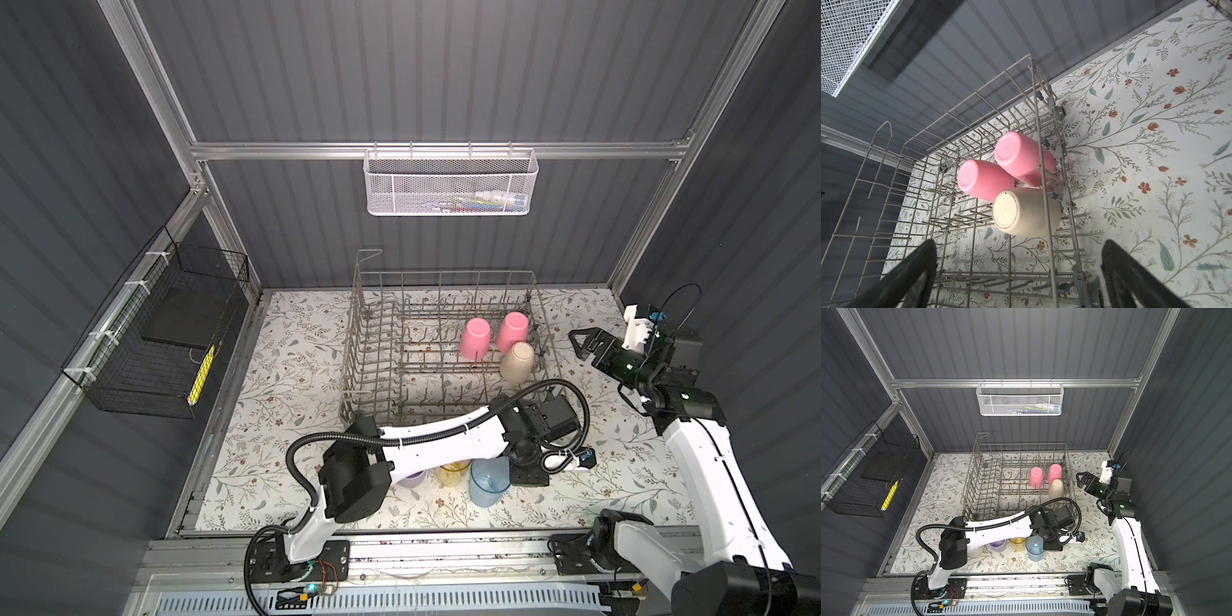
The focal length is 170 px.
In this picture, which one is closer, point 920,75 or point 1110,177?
point 1110,177

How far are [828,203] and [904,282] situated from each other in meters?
0.916

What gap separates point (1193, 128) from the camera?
283 mm

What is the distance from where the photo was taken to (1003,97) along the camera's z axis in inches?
23.20

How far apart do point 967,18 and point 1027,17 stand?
0.455 feet

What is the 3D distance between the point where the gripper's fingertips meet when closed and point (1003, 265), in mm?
336

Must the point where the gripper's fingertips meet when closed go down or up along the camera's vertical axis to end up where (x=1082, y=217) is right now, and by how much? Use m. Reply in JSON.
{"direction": "down", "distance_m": 0.061}

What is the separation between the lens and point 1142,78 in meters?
0.359

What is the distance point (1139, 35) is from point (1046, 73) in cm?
23.6

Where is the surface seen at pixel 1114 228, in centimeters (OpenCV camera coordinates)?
(14.2, 11.4, 29.1)

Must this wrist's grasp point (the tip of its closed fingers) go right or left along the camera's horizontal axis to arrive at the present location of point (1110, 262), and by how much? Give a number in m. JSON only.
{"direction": "right", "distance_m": 0.048}

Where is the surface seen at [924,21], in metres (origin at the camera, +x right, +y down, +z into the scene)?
(-0.237, -0.290, 0.384)

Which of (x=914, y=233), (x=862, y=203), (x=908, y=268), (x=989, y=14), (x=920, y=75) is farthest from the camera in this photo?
(x=862, y=203)

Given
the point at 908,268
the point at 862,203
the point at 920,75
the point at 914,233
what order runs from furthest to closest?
the point at 862,203, the point at 914,233, the point at 920,75, the point at 908,268

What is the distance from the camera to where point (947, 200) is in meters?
0.587

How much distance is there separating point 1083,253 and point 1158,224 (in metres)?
0.122

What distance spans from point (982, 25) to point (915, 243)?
683 mm

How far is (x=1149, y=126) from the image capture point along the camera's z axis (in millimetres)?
319

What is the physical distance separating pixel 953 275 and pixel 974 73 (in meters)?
0.521

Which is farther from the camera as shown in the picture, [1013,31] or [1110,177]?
[1013,31]

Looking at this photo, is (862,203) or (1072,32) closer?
(1072,32)

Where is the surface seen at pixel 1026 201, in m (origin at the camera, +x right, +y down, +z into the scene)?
(-0.001, 0.061, 0.239)

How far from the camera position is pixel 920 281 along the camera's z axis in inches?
3.02

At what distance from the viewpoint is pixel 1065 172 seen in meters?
0.288

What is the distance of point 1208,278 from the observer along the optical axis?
22.1 cm

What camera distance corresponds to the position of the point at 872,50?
1.415 ft

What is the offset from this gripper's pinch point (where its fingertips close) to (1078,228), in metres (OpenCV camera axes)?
(0.096, 0.076, 0.219)
